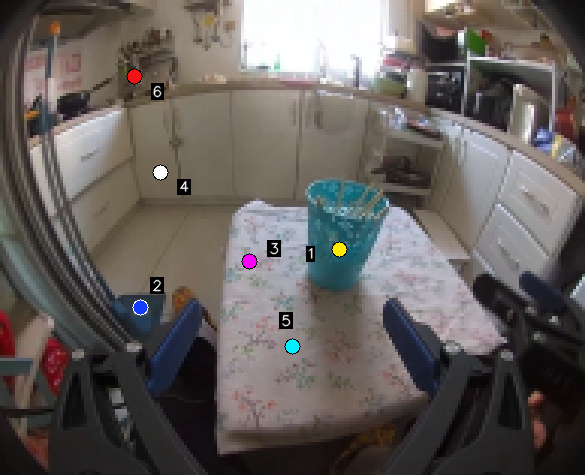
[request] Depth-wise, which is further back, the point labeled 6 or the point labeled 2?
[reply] The point labeled 6
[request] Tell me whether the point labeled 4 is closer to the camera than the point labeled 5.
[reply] Nope
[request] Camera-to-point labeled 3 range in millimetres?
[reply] Approx. 438 millimeters
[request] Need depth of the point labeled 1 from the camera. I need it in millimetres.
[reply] Approx. 326 millimeters
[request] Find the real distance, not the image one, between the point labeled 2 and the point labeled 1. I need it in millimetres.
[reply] Approx. 873 millimeters
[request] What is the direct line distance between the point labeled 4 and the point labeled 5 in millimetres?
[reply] Approx. 1405 millimeters
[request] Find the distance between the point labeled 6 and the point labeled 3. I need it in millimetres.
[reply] Approx. 1851 millimeters
